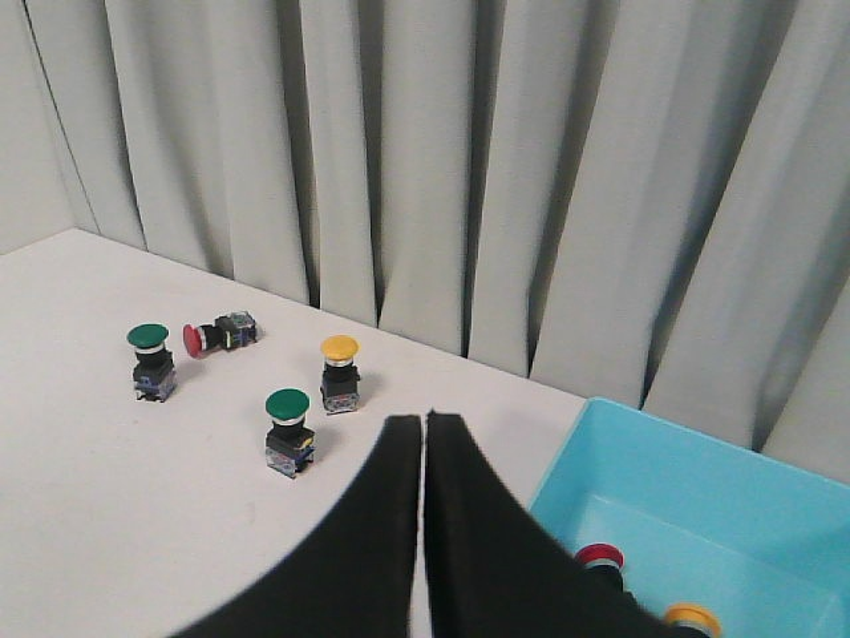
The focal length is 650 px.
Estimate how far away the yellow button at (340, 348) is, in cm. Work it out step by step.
Physical size ~ 3.6 cm
Endpoints: (322, 348), (357, 348)
Size in the image = 357 - 322 = 35 px
Distance = focal length * physical size / size in the image = 650 * 3.6 / 35 = 66.9 cm
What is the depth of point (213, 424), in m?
0.664
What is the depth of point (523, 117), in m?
0.589
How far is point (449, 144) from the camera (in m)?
0.651
